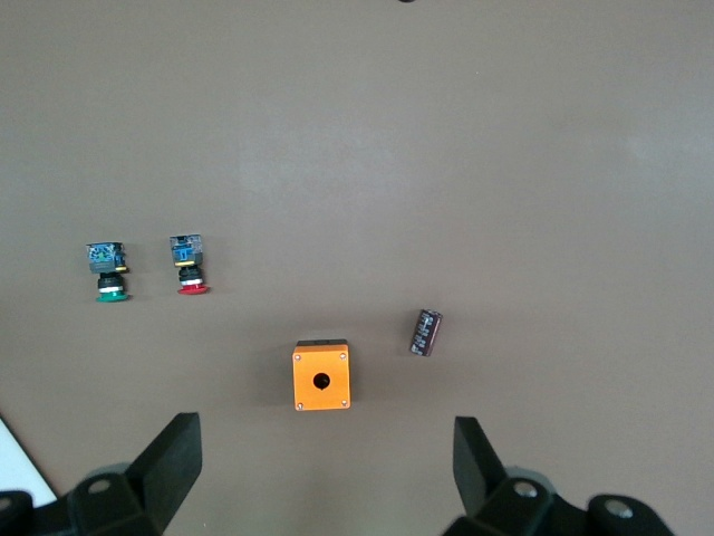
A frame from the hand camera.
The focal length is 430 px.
Input: Where along the depth axis is pixel (534, 326), counting from the camera?
[A] 63 centimetres
[B] 44 centimetres
Output: A
Input: Range to the table located at (327, 475)?
[A] 129 centimetres
[B] 45 centimetres
[C] 91 centimetres
[D] 64 centimetres
Output: D
Input: What's the distance between pixel (558, 350) and the table located at (327, 475)?
[A] 39 centimetres
[B] 58 centimetres
Output: A
